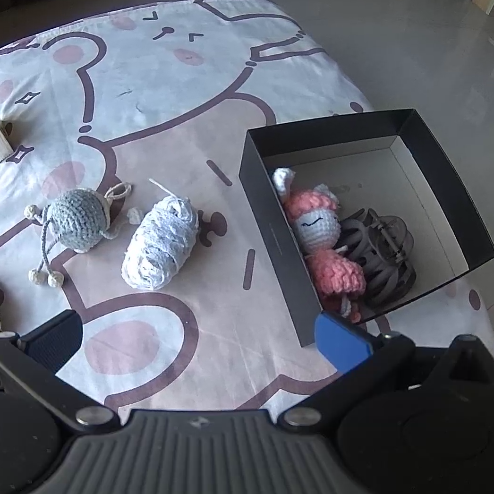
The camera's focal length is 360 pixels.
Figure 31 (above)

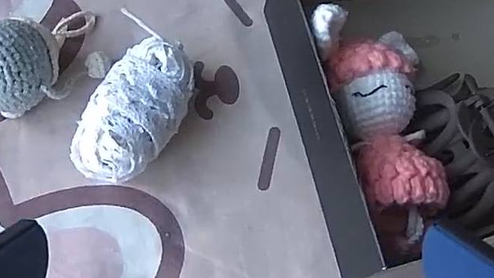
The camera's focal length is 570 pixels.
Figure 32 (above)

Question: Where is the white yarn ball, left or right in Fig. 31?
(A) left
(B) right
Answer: A

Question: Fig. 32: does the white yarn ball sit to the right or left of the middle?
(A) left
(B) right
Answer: A

